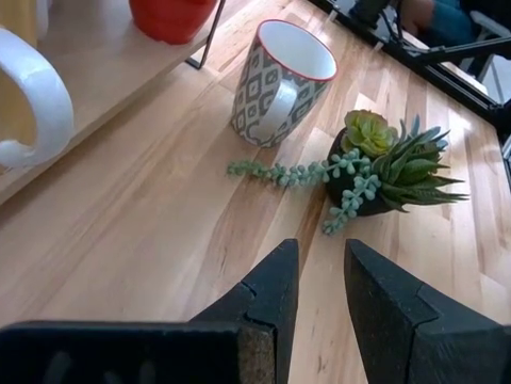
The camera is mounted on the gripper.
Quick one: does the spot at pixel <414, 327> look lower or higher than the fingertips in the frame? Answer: Lower
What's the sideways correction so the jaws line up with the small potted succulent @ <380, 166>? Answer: Right 3 inches
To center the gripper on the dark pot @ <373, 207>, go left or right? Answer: Right
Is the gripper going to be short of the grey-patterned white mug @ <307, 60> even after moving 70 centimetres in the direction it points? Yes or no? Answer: No
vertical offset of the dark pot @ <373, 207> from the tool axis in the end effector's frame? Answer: Down 3 inches
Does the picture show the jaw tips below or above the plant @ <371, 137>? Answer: Below
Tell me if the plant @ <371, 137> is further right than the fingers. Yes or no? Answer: Yes
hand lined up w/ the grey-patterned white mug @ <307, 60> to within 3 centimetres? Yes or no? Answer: No
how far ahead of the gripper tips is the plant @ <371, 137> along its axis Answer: 10 inches
